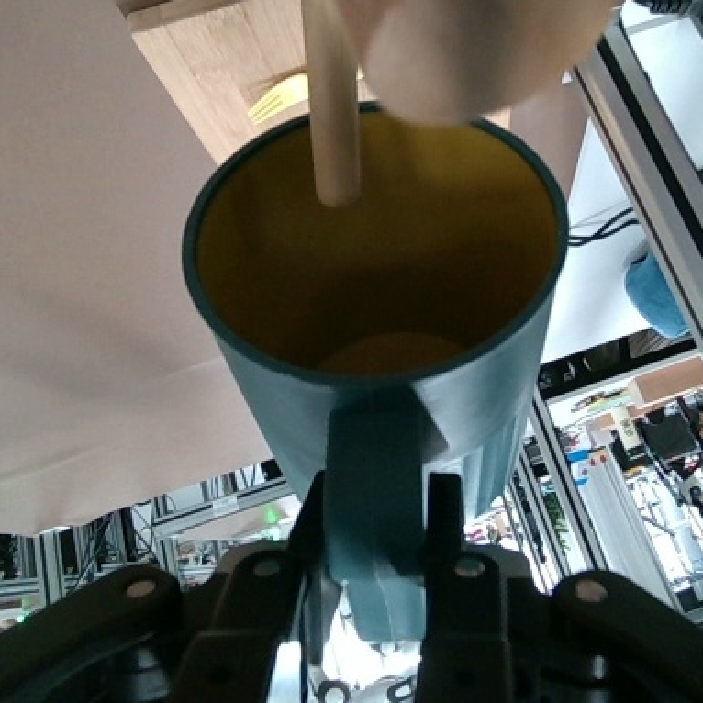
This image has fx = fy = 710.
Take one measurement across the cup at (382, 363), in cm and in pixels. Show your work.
Actual size ~ 7.1 cm
Edges: (260, 425), (556, 278)
Size in the image = sqrt((556 - 260)**2 + (425 - 278)**2) = 330 px
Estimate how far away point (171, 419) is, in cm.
112.9
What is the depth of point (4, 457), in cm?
104.0
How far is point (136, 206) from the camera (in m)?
0.579
